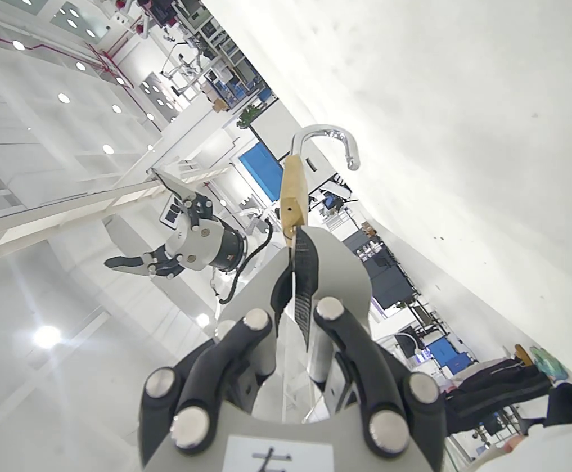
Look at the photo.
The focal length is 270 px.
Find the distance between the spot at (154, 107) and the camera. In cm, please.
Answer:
643.2
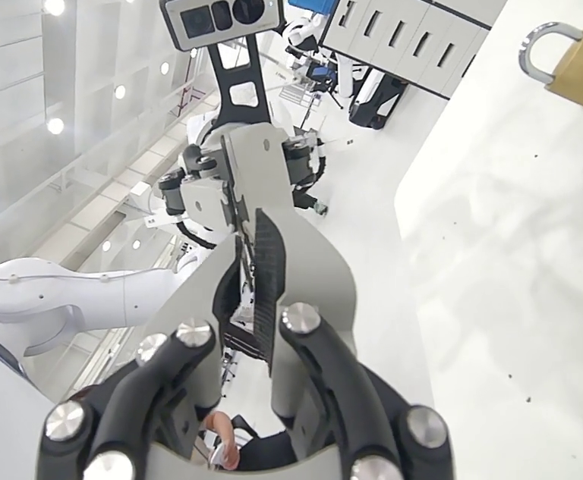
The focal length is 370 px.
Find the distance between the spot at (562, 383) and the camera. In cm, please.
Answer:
22.1
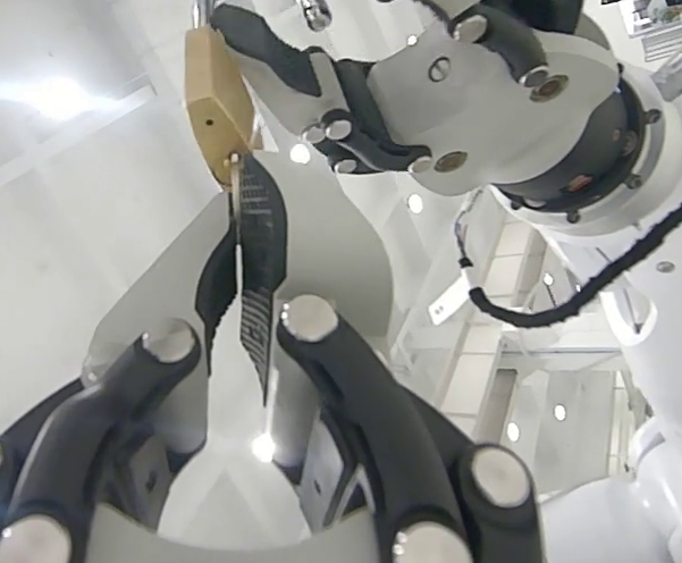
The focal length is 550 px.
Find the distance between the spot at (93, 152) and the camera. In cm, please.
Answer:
408.8
